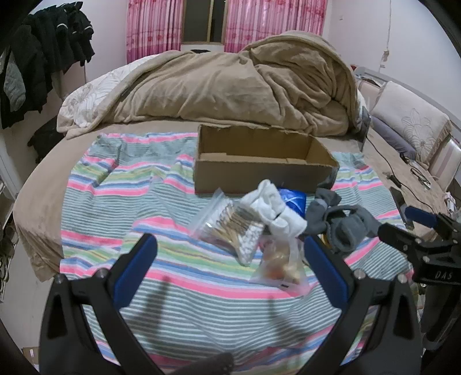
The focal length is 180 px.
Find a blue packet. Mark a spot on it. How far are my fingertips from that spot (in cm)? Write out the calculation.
Where the fingertips would meet: pixel (228, 233), depth ≈ 13.1 cm
Blue packet: pixel (294, 202), depth ≈ 26.4 cm
Forward = object depth − fingertip depth = 26.4 − 13.1 = 13.3 cm
Right of the fingertips ≈ 10.2 cm
Down from the fingertips ≈ -1.1 cm
Total distance = √(forward² + right² + down²) = √(13.3² + 10.2² + (-1.1)²) = 16.8 cm
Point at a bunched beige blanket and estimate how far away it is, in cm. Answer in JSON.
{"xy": [230, 84], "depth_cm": 49.5}
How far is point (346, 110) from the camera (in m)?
0.59
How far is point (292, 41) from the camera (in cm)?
42.5
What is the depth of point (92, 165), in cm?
28.1
